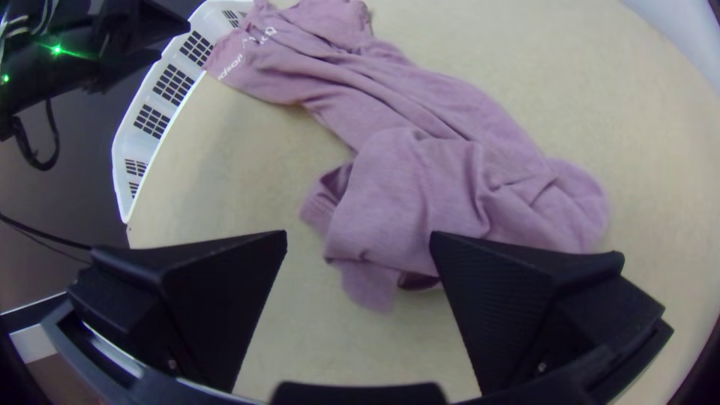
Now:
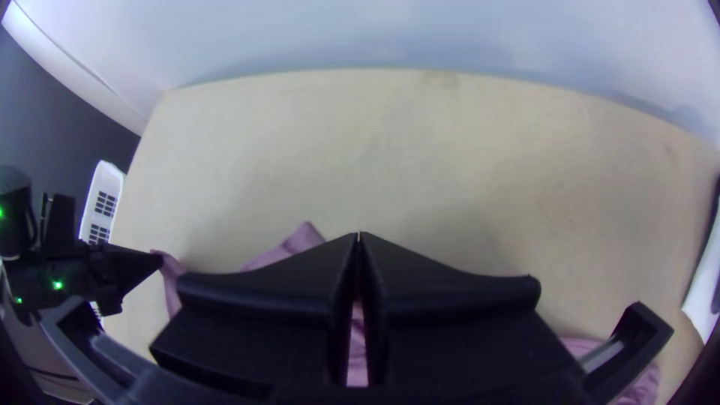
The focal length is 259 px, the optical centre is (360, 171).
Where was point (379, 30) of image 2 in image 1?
out of view
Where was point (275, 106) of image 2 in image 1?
out of view
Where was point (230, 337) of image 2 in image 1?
on the gripper
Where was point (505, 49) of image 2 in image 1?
out of view
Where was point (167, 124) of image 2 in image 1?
out of view
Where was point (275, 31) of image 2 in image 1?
out of view
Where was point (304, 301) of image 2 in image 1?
on the gripper
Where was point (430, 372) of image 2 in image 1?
on the gripper
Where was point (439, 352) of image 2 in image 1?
on the gripper
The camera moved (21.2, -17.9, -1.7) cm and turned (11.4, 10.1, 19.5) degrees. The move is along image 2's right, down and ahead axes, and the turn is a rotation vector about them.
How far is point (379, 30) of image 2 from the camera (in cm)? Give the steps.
In image 1: out of view, so can't triangulate
Depth by eye ≈ 25.1 cm
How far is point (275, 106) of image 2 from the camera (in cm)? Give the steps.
In image 1: out of view, so can't triangulate
Depth by eye ≈ 29.2 cm
